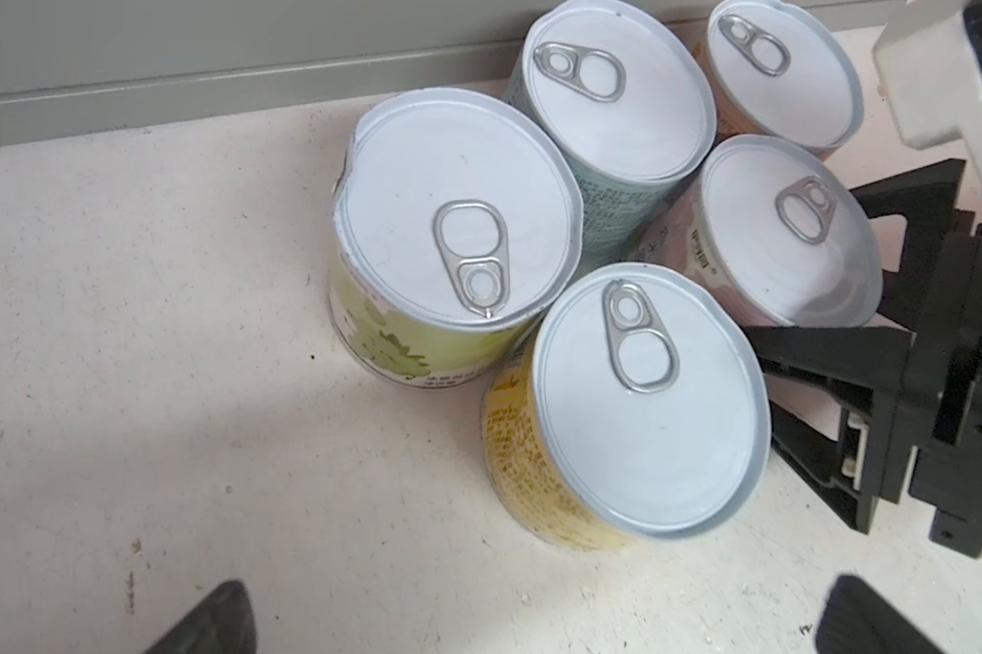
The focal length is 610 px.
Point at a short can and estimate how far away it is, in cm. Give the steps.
Location: (454, 210)
Edge pixels: (334, 231), (578, 246)
Span in the image = sqrt((578 - 334)^2 + (246 - 231)^2) = 244 px
True span: about 7.1 cm
Distance = focal length * true span / span in the image = 610 * 7.1 / 244 = 17.8 cm
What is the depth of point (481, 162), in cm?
18.7
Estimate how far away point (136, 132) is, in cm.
21.7
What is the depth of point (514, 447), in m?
0.179
